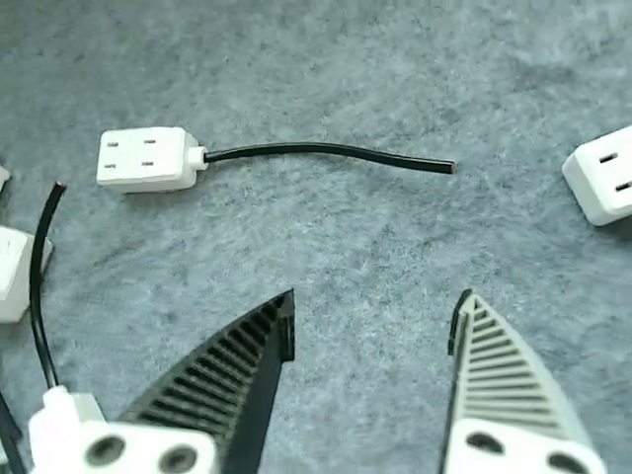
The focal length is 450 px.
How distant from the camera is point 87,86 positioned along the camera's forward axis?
0.877 feet

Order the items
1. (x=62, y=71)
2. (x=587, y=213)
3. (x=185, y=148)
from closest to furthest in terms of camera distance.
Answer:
(x=587, y=213), (x=185, y=148), (x=62, y=71)

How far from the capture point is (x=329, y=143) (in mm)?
207

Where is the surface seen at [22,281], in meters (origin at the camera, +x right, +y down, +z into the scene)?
(-0.152, 0.026, 0.240)

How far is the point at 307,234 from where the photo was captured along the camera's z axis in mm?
206

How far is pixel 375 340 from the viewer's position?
7.41 inches

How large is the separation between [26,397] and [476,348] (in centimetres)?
23.8

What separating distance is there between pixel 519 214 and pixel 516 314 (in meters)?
0.040

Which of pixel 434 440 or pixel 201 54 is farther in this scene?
pixel 201 54

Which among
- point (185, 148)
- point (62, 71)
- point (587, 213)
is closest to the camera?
point (587, 213)

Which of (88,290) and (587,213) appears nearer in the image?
(587,213)

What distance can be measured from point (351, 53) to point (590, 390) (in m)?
0.175

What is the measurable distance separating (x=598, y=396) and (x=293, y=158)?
0.517 feet

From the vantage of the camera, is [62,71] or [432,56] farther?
[62,71]

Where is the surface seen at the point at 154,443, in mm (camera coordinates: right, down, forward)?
(-25, 35, 74)

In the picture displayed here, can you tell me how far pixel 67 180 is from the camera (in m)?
0.258

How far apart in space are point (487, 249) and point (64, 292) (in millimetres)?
212

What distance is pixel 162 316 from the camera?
0.219 metres

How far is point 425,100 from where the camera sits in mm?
203

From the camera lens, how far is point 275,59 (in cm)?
23.1

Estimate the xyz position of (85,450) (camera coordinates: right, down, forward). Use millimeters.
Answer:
(-36, 35, 72)

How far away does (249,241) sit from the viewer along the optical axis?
21.4 cm
